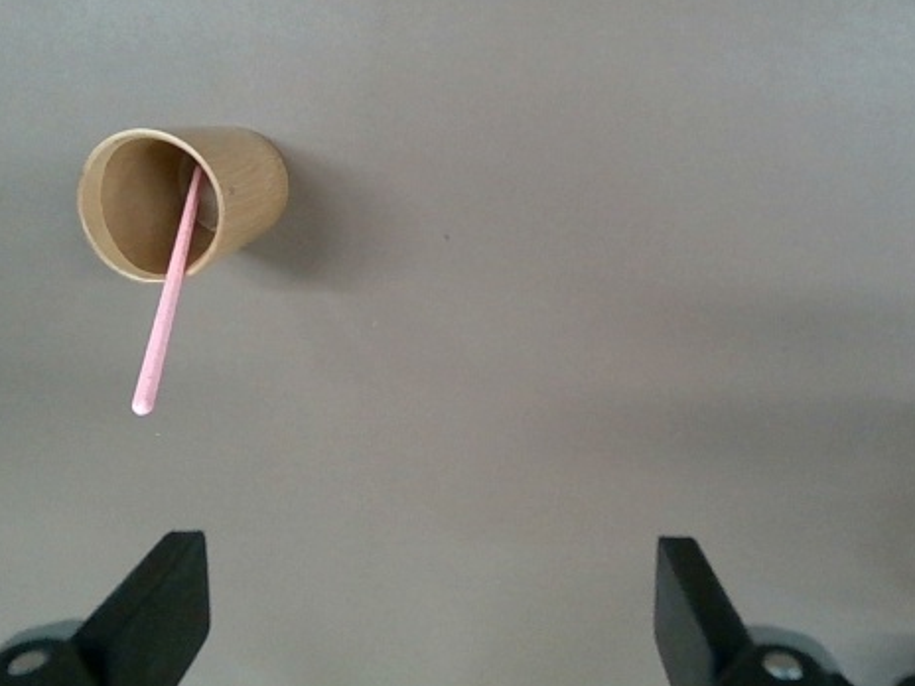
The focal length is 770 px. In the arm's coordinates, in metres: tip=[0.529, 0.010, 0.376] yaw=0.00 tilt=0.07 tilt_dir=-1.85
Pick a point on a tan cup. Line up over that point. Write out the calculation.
Tan cup: pixel (133, 190)
Going straight down, the gripper lands at: (480, 263)
Offset right in the picture ≈ -0.201 m
Offset up in the picture ≈ 0.060 m
Picture right, in the arm's axes = (cos(yaw), sin(yaw)) = (cos(0.00), sin(0.00)) = (1.000, 0.000)
Picture up, in the arm's axes = (-sin(yaw), cos(yaw)) = (0.000, 1.000)
Move = offset right × picture right + offset up × picture up = -0.201 × (1.000, 0.000) + 0.060 × (0.000, 1.000) = (-0.201, 0.060) m
New position = tip + move = (0.529, 0.010) + (-0.201, 0.060) = (0.328, 0.070) m
Distance to move = √((-0.201)² + 0.060²) = 0.210 m
Lined up already (within 0.02 m)? 0.210 ≥ 0.02, so no
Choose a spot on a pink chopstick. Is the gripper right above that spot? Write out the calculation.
Pink chopstick: pixel (154, 361)
Going straight down, the gripper lands at: (480, 263)
Offset right in the picture ≈ -0.149 m
Offset up in the picture ≈ -0.014 m
Picture right, in the arm's axes = (cos(yaw), sin(yaw)) = (cos(0.00), sin(0.00)) = (1.000, 0.000)
Picture up, in the arm's axes = (-sin(yaw), cos(yaw)) = (0.000, 1.000)
Move = offset right × picture right + offset up × picture up = -0.149 × (1.000, 0.000) + (-0.014) × (0.000, 1.000) = (-0.149, -0.014) m
New position = tip + move = (0.529, 0.010) + (-0.149, -0.014) = (0.380, -0.004) m
Distance to move = √((-0.149)² + (-0.014)²) = 0.150 m
Lined up (within 0.02 m)? 0.150 ≥ 0.02, so no
